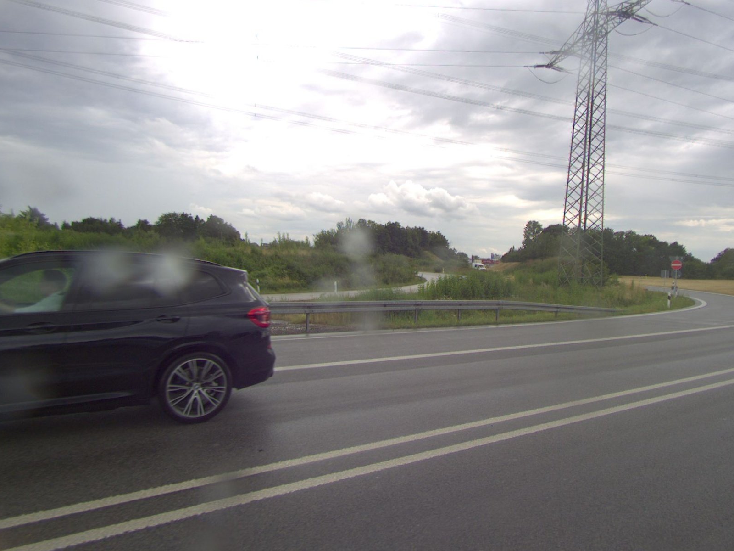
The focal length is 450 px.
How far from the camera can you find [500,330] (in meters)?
13.0

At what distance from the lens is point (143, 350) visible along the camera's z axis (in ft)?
14.2

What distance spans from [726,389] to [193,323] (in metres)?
7.13

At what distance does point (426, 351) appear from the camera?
357 inches

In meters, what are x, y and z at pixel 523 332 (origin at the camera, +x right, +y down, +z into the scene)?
(4.52, 1.57, 12.89)

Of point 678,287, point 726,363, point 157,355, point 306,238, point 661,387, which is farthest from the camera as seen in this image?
point 306,238

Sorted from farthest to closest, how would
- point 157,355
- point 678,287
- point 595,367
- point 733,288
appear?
point 733,288
point 678,287
point 595,367
point 157,355

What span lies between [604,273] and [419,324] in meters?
44.0

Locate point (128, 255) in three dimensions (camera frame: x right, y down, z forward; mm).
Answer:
(-17487, -1375, 33659)

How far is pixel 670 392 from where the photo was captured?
6081mm

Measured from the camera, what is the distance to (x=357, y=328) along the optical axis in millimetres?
5517

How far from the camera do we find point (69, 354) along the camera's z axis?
407cm

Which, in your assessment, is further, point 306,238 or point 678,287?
point 306,238

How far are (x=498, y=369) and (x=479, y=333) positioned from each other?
4.79 meters

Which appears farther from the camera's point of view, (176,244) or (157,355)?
(176,244)

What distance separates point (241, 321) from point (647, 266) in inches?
1626

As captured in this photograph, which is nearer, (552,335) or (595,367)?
(595,367)

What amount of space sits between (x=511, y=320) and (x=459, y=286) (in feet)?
39.2

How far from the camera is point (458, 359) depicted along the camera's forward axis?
318 inches

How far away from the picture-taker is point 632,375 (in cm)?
713

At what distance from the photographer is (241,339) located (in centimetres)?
472

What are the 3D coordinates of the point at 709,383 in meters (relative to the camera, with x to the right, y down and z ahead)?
(5.21, 1.57, 6.71)

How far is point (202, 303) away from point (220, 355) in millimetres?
814
